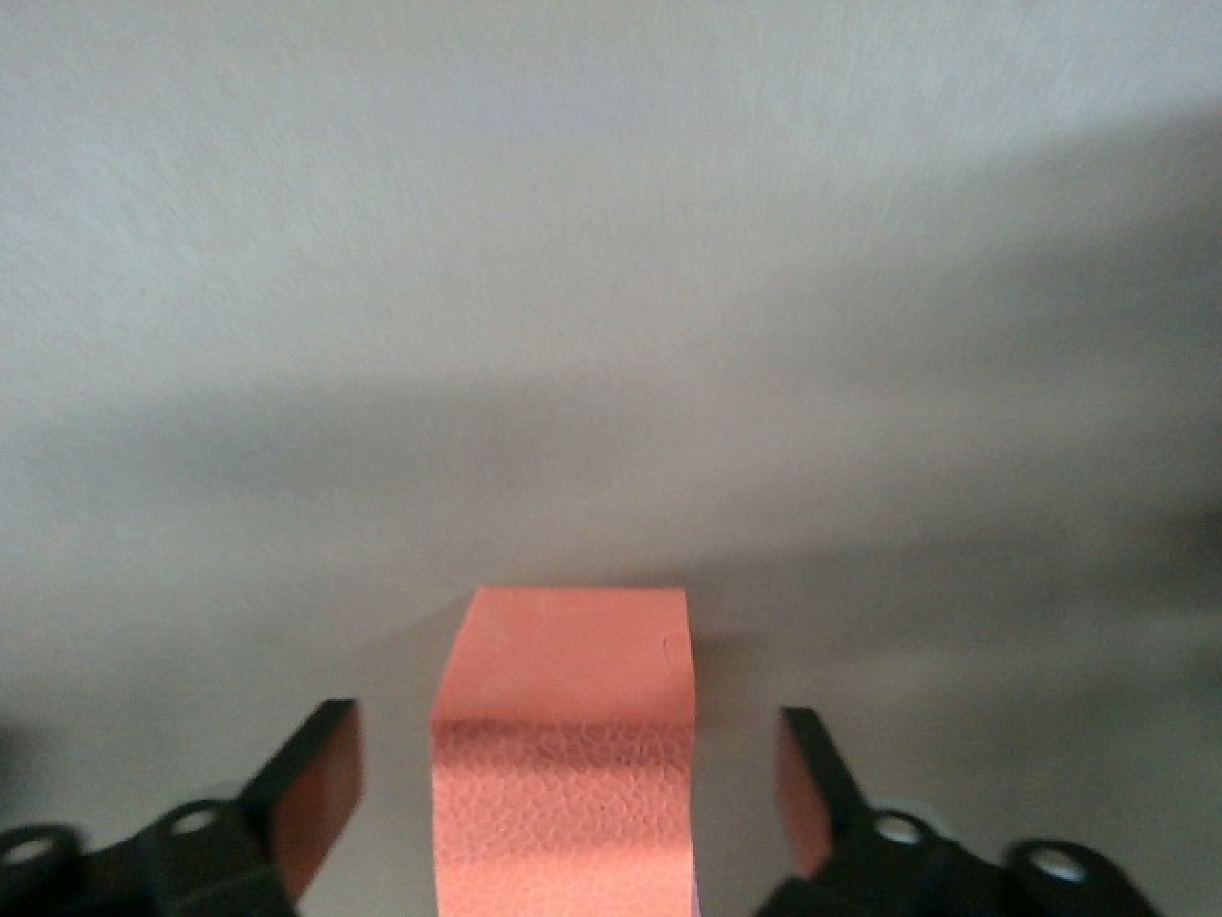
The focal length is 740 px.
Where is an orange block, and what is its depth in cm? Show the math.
Pixel: (566, 698)
Opposite edges: (432, 752), (692, 752)
Apparent size = 692 - 432 = 260 px
Physical size ~ 5.3 cm
Distance from the camera = focal length * physical size / apparent size = 740 * 5.3 / 260 = 15.1 cm
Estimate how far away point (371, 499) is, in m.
0.20
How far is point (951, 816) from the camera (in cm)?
22.5
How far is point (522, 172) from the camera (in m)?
0.18
